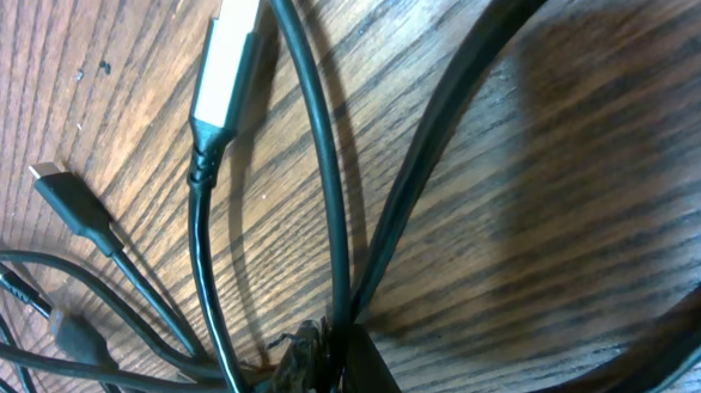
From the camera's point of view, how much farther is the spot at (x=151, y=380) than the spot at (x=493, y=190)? 6.0cm
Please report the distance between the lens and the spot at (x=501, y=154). 7.3cm
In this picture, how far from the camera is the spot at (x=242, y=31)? 8.0cm
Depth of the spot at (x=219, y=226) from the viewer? 11.3cm
